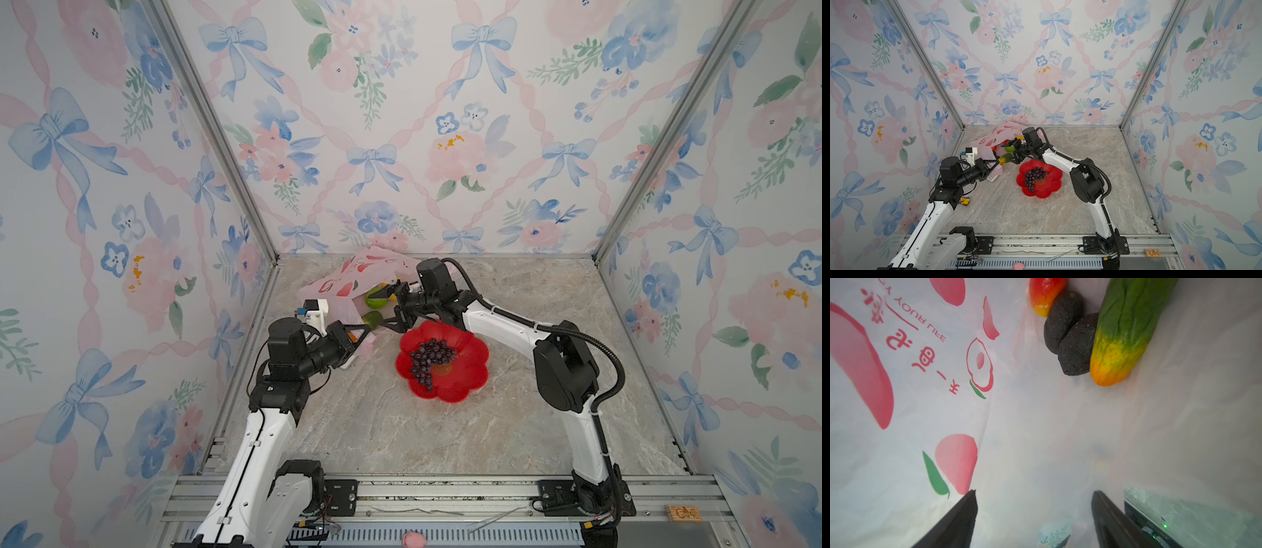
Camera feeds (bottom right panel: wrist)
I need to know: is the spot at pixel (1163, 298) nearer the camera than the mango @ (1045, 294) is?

Yes

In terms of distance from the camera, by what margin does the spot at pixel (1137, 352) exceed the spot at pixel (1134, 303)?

2.8 cm

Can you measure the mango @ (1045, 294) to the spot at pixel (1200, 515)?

36.5 cm

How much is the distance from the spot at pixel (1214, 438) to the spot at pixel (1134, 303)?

15.1 cm

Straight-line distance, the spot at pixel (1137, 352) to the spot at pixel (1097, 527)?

14.4 cm

